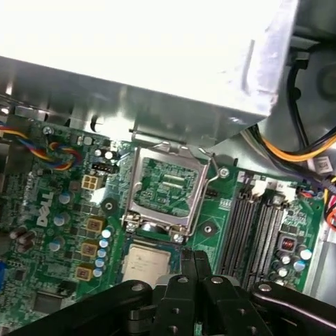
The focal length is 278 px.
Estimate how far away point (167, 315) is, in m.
0.08
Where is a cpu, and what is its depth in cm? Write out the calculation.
Position in the image: (146, 264)
Opposite edges: (124, 259), (170, 270)
Size in the image = √((170 - 124)² + (270 - 259)²) = 47 px
Actual size ≈ 3.4 cm
Distance = focal length · actual size / size in the image = 278 · 3.4 / 47 = 20.1 cm
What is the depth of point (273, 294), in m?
0.10
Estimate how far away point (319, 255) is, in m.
0.22
